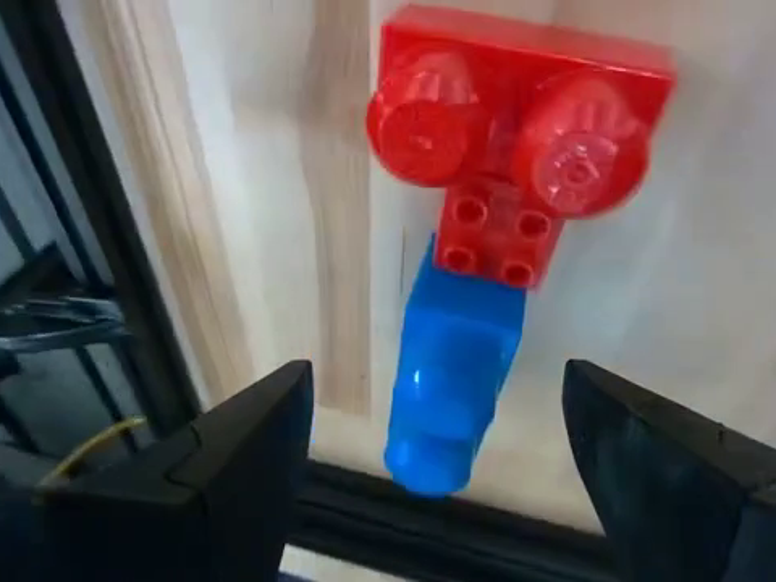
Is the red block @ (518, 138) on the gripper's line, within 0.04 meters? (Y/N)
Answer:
N
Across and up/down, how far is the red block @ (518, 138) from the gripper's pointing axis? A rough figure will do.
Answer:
right by 2 centimeters; up by 5 centimeters
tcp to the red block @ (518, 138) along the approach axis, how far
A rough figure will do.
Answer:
approx. 2 centimeters
